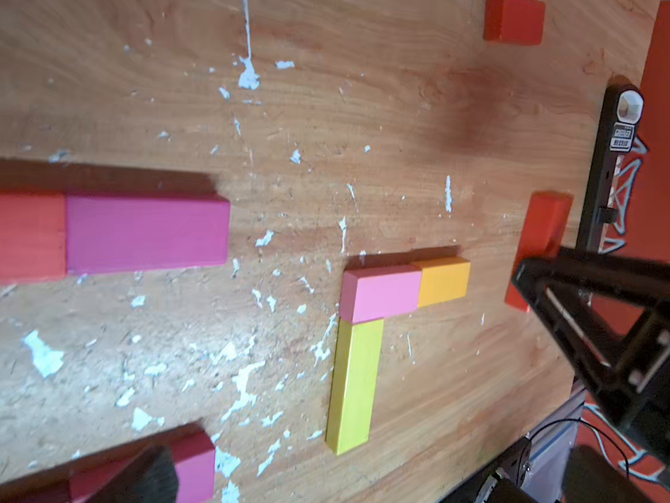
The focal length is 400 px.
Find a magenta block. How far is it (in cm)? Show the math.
Location: (122, 232)
Endpoints: (147, 197), (147, 269)
Size in pixels = 269 - 197 = 72 px
Actual size ~ 2.8 cm
Depth = focal length * actual size / size in pixels = 400 * 2.8 / 72 = 15.6 cm
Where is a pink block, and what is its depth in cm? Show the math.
Location: (379, 291)
Endpoints: (378, 268), (383, 317)
Size in pixels = sqrt((383 - 378)**2 + (317 - 268)**2) = 49 px
Actual size ~ 3.2 cm
Depth = focal length * actual size / size in pixels = 400 * 3.2 / 49 = 26.1 cm
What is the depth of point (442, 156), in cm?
29.2
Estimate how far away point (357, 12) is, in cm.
21.9
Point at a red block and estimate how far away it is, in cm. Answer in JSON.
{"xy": [512, 18], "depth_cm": 28.7}
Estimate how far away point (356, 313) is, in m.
0.249
